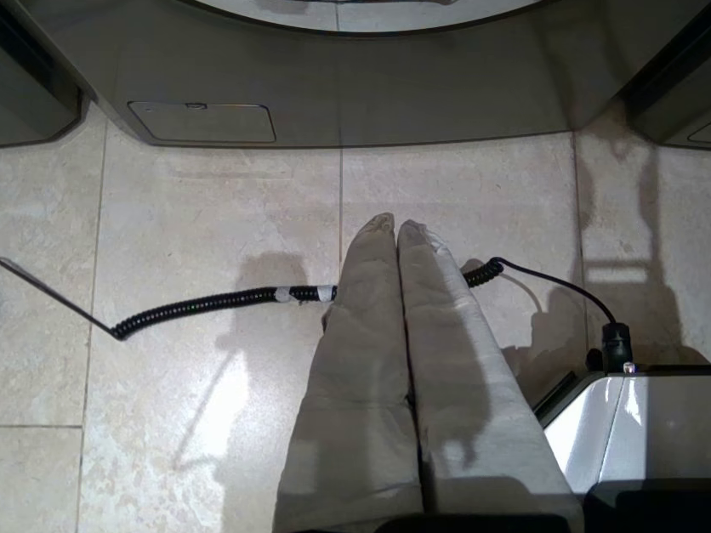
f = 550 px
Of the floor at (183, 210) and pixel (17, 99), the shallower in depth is pixel (17, 99).
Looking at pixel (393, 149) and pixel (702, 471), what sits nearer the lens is pixel (702, 471).
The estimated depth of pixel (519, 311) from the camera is 75.6 cm.
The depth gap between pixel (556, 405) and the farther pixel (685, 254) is 26.1 cm.
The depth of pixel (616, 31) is 53.7 cm.
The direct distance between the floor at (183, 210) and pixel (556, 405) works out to 53.0 cm.
